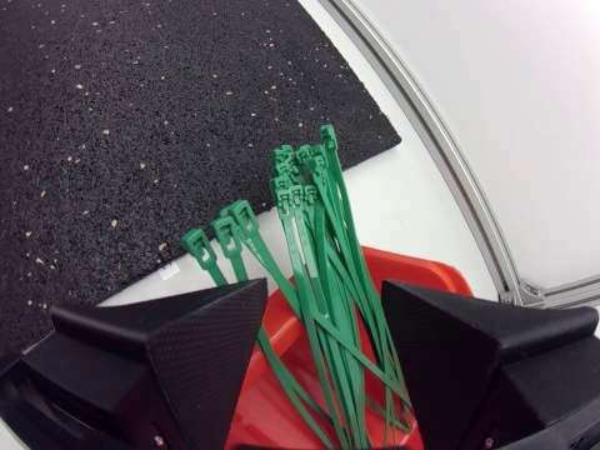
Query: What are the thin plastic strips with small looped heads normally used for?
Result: Fastening or bundling things together
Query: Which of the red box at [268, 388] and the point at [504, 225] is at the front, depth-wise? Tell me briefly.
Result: The red box at [268, 388].
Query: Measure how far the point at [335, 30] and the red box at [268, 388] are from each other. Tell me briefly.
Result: Best guess: 0.490 metres.
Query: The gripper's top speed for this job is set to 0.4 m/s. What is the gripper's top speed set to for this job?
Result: 0.4 m/s
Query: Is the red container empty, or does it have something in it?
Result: It has green cable ties in it.
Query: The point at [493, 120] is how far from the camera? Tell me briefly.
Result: I'd say 0.342 metres.
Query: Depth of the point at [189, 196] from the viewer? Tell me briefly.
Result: The depth is 0.194 metres.
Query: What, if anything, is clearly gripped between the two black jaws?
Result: Nothing is clearly gripped, though some green cable ties are in view between the jaws.
